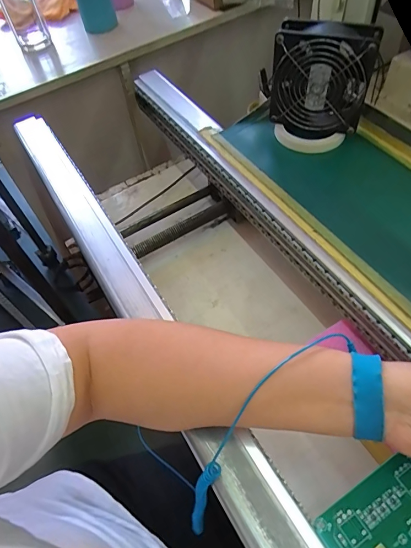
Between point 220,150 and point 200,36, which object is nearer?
point 220,150

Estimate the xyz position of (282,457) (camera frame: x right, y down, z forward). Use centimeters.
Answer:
(8.5, 20.1, 41.7)

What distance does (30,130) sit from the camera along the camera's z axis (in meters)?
0.64

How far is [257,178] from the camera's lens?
50.2 centimetres

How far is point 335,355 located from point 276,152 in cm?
35.5

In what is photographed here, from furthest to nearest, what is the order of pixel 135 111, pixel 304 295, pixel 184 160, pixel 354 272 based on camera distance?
1. pixel 135 111
2. pixel 184 160
3. pixel 304 295
4. pixel 354 272

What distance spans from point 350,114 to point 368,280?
24.5 centimetres

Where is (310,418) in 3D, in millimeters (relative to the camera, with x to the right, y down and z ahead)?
(75, 103, 273)

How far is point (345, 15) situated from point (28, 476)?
0.88 meters

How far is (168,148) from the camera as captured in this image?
2.927 feet

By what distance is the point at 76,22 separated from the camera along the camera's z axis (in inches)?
35.59

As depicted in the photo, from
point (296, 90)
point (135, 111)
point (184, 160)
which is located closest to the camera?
point (296, 90)

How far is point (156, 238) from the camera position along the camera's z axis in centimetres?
55.5

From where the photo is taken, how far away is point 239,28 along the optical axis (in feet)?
2.78

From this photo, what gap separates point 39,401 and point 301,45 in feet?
1.61

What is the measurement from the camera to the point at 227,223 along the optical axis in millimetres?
610

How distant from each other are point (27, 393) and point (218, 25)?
859 mm

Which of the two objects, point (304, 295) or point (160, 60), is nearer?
point (304, 295)

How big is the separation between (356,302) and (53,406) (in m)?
0.31

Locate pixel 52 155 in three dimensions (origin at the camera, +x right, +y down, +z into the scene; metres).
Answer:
(-0.284, -0.219, 0.706)

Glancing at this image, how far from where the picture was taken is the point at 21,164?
2.477 feet

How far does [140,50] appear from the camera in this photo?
0.75 meters
